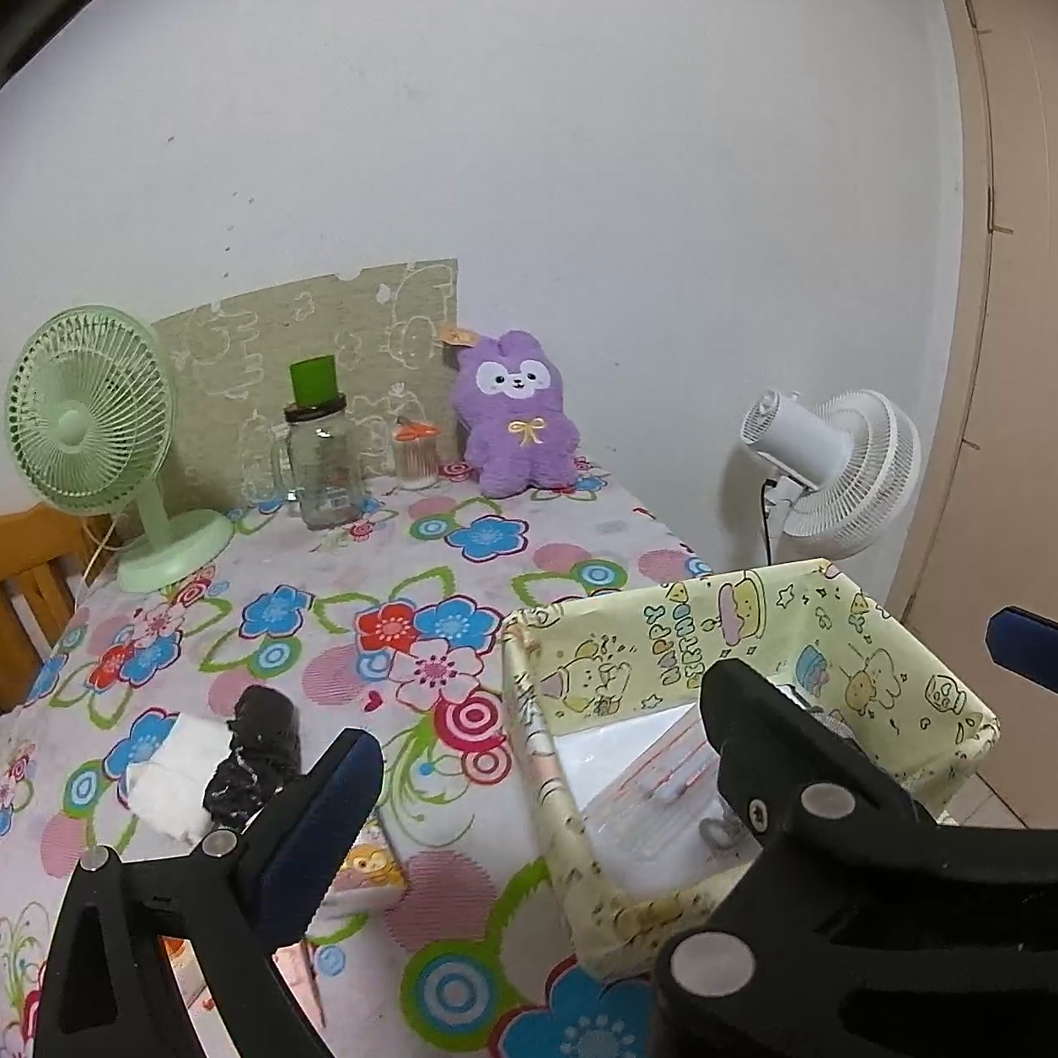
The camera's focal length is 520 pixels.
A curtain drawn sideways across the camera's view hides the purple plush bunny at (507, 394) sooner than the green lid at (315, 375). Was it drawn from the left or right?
Right.

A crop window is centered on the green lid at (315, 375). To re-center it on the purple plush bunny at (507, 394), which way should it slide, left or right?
Right.

